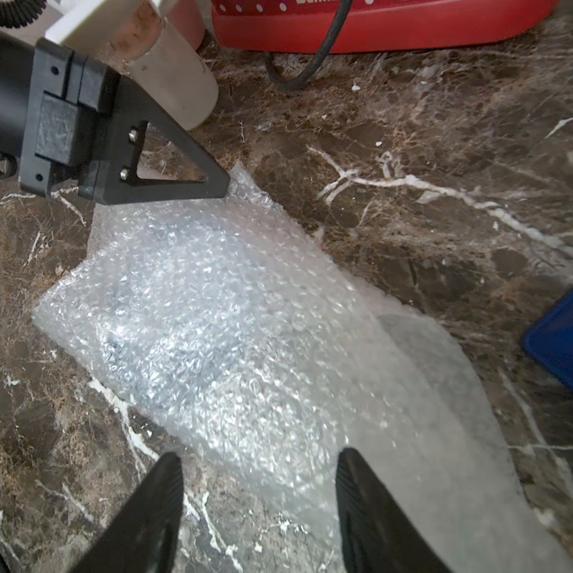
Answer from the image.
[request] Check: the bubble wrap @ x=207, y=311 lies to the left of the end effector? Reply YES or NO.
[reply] YES
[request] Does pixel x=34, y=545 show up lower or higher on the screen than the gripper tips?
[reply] lower
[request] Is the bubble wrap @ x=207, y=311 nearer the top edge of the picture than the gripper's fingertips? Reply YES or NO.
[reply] YES
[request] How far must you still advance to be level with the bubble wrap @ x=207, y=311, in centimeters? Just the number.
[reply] 8.8
